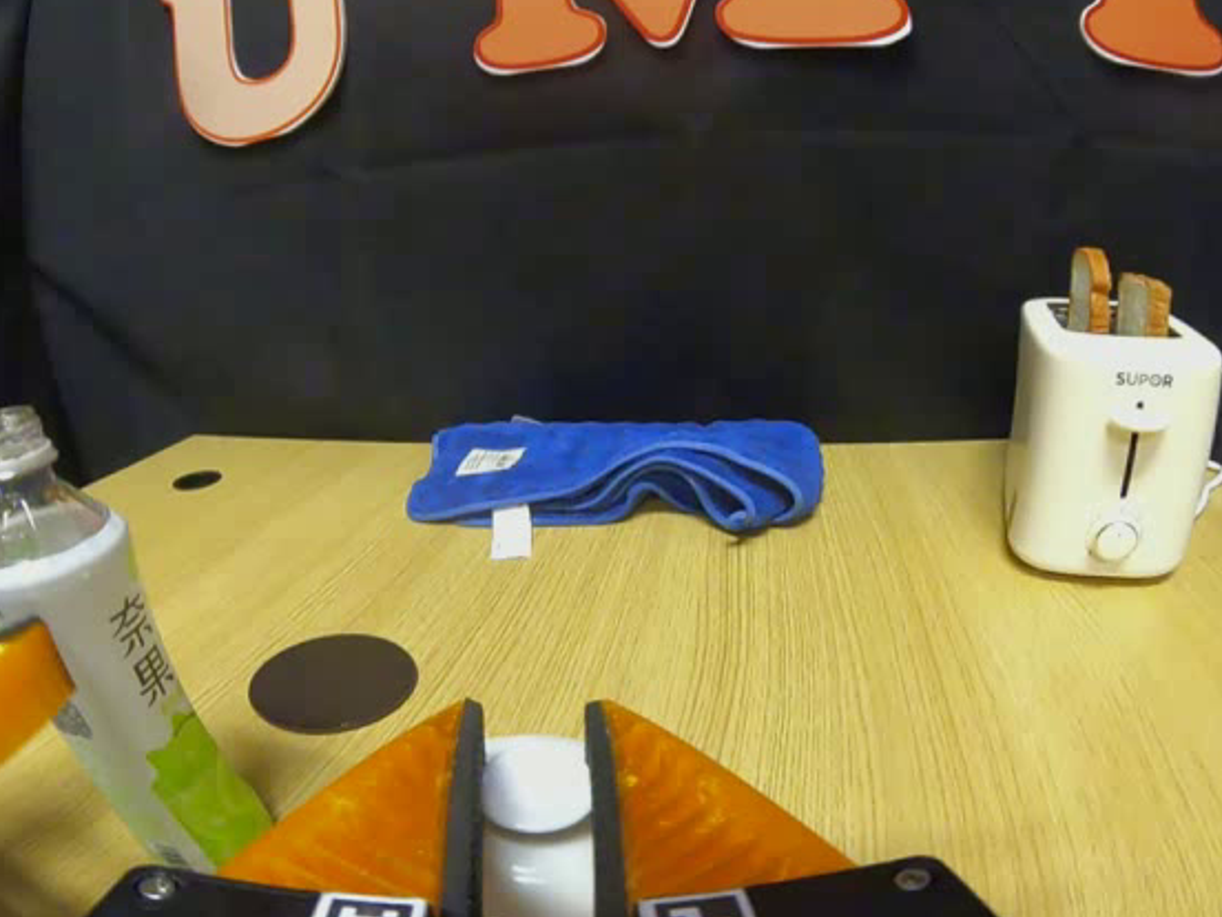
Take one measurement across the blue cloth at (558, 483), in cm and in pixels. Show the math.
Real span: about 31.0 cm
Endpoints: (409, 498), (821, 459)
Span in pixels = sqrt((821 - 409)^2 + (498 - 459)^2) = 414 px
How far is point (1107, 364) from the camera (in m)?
0.256
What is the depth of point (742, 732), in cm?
25.4
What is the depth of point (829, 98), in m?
0.424
